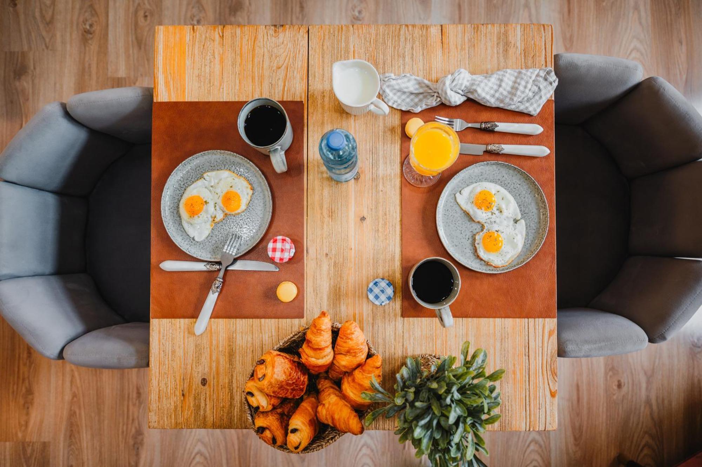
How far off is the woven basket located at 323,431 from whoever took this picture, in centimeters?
81.6 centimeters

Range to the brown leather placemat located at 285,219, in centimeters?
88.5 centimeters

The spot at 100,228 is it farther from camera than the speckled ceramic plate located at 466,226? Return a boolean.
true

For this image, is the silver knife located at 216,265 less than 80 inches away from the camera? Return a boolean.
true

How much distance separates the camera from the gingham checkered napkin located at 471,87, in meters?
0.864 meters

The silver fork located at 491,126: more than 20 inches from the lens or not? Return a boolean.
true

